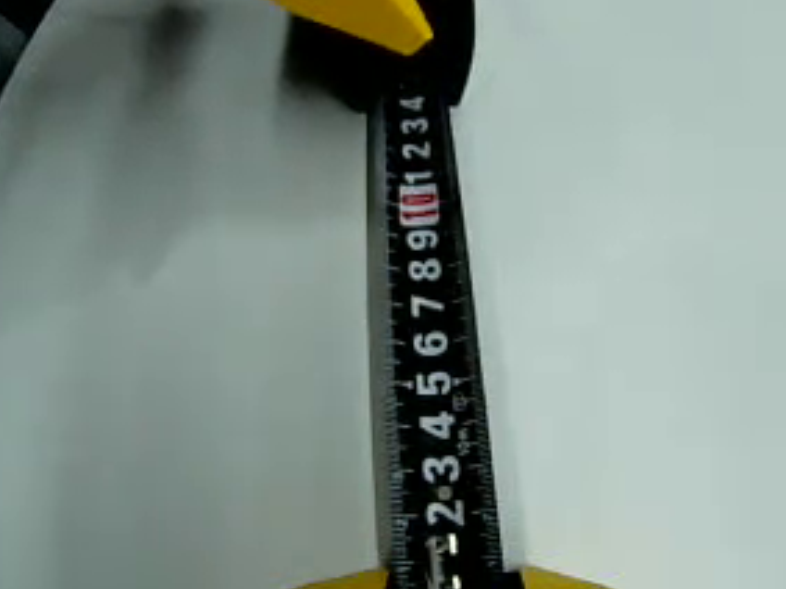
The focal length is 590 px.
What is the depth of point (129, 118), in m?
0.199
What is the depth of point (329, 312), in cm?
16.0
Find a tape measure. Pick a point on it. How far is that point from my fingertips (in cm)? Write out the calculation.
Where the fingertips would meet: at (471, 550), depth ≈ 12.5 cm
Tape measure: at (442, 532), depth ≈ 11.0 cm
Forward = object depth - fingertip depth = 11.0 - 12.5 = -1.5 cm
Right of the fingertips ≈ -0.6 cm
Down from the fingertips ≈ -1.2 cm
Total distance = √(forward² + right² + down²) = √((-1.5)² + (-0.6)² + (-1.2)²) = 2.0 cm
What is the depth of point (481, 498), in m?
0.113
